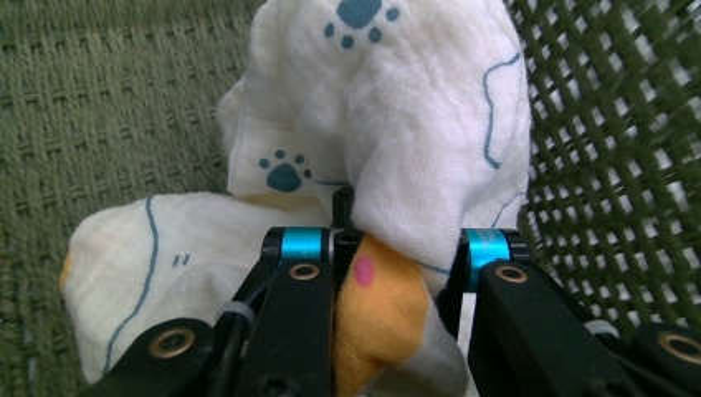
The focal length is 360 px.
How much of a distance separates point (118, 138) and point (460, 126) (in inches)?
6.44

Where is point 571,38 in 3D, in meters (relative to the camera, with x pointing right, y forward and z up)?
(0.097, 0.156, 0.070)

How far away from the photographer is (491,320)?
66mm

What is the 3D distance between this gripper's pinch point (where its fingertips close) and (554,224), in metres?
0.127

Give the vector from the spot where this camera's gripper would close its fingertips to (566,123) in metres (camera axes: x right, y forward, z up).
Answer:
(0.093, 0.057, 0.043)

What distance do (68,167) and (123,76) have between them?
2.01 inches

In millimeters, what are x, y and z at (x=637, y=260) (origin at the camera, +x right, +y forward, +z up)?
(124, 154, -27)

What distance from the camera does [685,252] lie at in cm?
13.6

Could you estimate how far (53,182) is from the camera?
0.521 feet

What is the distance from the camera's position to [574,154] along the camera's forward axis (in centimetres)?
17.0

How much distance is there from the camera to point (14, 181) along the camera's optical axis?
15.6 centimetres

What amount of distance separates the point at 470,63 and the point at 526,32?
127 mm

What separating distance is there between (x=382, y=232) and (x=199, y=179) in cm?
12.9

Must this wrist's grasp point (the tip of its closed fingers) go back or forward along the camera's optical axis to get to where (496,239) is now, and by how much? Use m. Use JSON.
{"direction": "back", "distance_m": 0.032}

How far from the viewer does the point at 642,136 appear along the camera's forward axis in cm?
14.0

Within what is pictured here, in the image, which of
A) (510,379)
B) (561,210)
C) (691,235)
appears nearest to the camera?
(510,379)

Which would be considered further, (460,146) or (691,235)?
(691,235)

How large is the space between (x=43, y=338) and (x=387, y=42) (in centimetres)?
17.5

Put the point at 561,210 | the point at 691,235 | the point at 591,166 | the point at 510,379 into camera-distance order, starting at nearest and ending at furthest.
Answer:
the point at 510,379, the point at 691,235, the point at 591,166, the point at 561,210

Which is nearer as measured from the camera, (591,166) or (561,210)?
(591,166)

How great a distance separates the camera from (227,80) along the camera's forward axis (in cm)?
18.8

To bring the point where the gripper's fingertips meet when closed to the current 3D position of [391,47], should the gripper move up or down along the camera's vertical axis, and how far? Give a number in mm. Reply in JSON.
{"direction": "up", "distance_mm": 42}

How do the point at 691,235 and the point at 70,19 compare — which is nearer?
the point at 691,235

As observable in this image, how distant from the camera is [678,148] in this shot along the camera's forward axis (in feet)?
0.425

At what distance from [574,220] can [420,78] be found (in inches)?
5.72

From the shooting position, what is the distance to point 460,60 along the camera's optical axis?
0.257 ft

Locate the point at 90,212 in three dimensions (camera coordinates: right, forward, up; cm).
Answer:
(-11.6, 15.9, -0.6)
